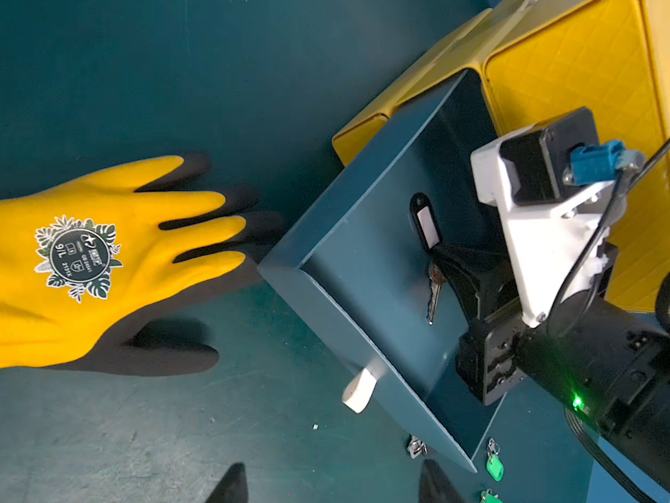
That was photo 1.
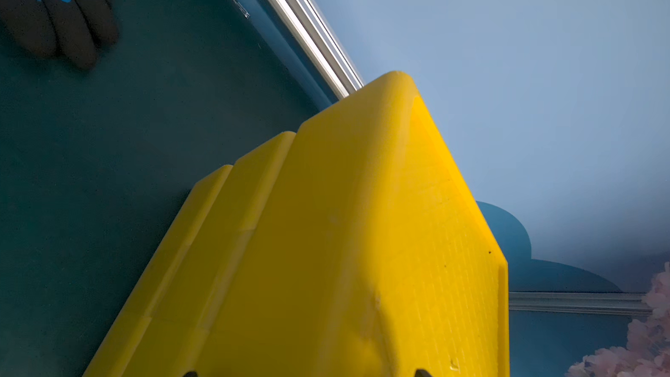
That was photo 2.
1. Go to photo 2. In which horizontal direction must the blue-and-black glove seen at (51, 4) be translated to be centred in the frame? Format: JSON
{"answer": "right"}
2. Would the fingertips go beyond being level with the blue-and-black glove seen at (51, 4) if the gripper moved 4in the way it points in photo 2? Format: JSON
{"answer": false}
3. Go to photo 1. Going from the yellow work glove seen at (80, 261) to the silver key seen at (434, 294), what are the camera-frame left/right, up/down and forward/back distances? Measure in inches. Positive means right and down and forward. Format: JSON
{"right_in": 8.4, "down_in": 1.0, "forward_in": 3.2}
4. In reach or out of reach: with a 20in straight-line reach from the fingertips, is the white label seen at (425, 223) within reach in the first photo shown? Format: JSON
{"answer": true}
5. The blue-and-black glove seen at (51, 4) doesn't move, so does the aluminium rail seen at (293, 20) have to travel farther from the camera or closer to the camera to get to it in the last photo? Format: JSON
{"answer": "closer"}
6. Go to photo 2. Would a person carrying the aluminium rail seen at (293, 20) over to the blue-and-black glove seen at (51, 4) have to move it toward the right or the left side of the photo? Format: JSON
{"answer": "left"}
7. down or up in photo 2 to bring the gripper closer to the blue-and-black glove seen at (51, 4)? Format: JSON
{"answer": "up"}
